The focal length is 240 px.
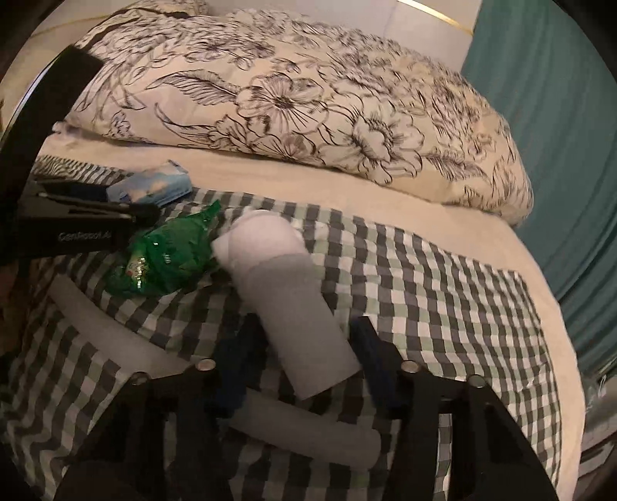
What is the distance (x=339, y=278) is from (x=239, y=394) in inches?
3.72

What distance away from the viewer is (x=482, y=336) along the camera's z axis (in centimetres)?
13.5

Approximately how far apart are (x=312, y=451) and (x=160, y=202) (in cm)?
19.8

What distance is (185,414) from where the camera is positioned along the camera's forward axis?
50 millimetres

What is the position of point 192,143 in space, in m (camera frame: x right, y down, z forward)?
(-0.144, -0.144, 0.246)

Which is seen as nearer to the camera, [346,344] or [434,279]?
[346,344]

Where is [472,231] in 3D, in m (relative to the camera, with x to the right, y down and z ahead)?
(0.218, -0.037, 0.261)

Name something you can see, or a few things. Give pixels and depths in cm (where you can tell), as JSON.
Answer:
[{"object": "teal curtain", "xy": [559, 116]}, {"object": "pale flat strip", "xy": [116, 332], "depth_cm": 9.5}, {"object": "crumpled green wrapper", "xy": [166, 258], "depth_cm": 11.4}]

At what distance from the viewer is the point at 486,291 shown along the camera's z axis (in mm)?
169

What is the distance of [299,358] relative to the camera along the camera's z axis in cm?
9.0

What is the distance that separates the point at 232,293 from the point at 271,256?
0.149 ft

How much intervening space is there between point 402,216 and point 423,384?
0.671ft

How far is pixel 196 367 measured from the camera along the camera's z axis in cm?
7.0

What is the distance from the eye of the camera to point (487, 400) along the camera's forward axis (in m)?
0.050

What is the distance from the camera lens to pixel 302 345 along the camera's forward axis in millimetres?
91

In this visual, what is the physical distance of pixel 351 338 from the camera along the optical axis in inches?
4.24

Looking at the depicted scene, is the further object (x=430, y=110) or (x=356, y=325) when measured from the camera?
(x=430, y=110)

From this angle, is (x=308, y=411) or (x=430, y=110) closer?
(x=308, y=411)
